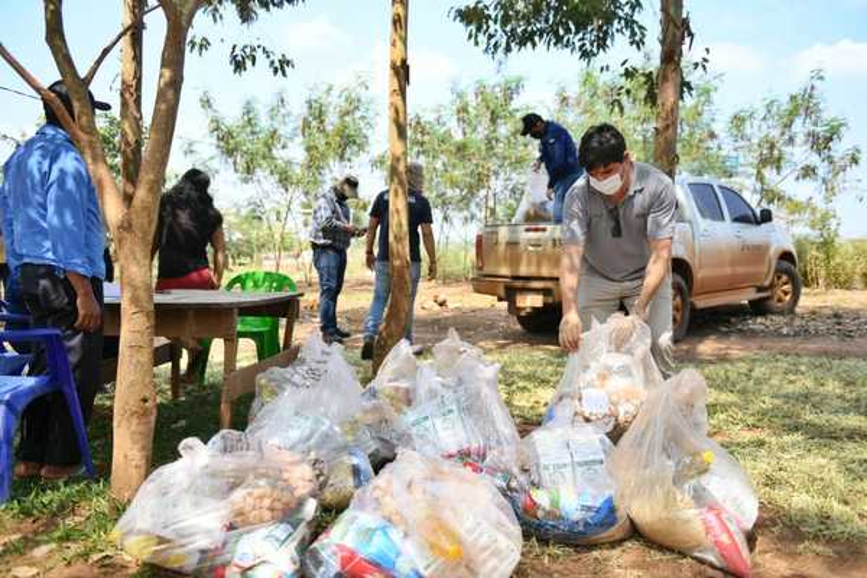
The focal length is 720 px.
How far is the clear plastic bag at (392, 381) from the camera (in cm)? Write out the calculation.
Edge pixels: (413, 346), (376, 398)
True size: about 30.4 cm
Apparent size = sqrt((413 - 376)^2 + (398 - 346)^2) = 64 px
Depth = focal length * true size / apparent size = 720 * 30.4 / 64 = 342.0 cm
